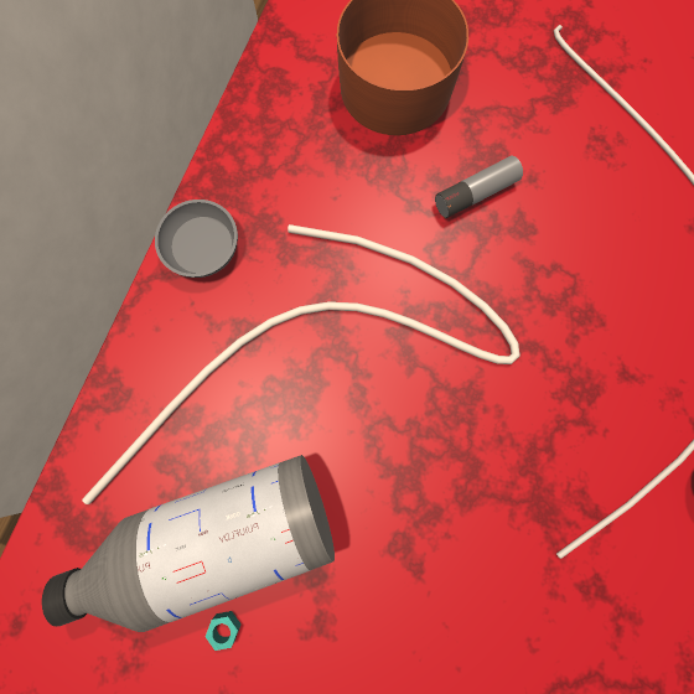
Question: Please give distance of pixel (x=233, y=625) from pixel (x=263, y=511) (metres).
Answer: 0.105 m

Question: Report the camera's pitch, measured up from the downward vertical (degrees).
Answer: 11 degrees

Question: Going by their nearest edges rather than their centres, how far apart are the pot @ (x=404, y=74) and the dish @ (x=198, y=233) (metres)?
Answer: 0.138 m

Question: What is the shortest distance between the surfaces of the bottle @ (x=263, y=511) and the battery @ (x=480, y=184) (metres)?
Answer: 0.217 m

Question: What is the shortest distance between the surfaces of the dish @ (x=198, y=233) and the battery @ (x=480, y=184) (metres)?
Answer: 0.162 m

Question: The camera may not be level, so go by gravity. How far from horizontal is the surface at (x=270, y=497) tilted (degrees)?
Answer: 31 degrees

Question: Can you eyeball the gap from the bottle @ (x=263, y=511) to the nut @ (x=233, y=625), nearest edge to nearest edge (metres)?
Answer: 0.020 m

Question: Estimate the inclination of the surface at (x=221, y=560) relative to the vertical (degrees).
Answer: 80 degrees

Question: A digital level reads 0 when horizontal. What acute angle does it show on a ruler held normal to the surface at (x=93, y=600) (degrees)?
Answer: 56 degrees

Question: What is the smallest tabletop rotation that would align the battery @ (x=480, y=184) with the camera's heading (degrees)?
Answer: 64 degrees

